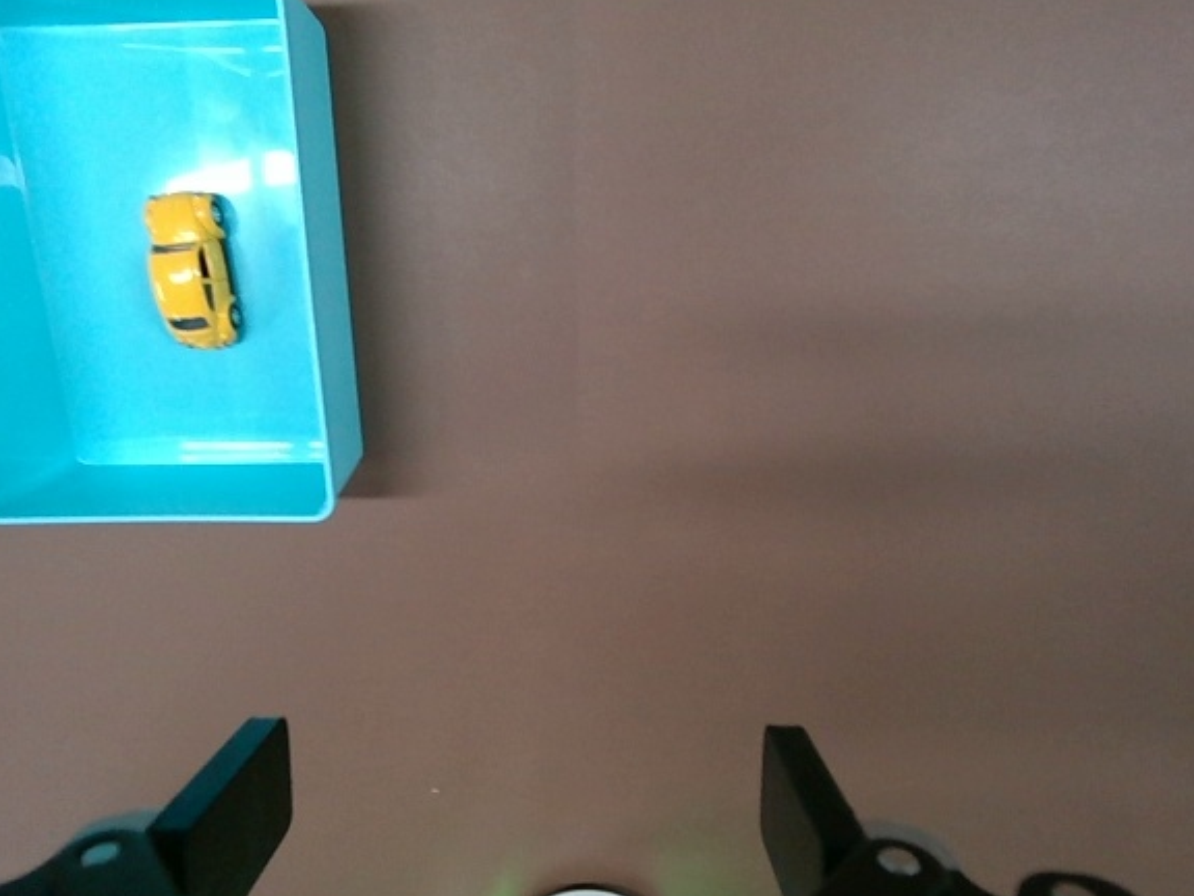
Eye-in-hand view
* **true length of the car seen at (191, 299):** 10 centimetres
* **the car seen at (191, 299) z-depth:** 54 centimetres
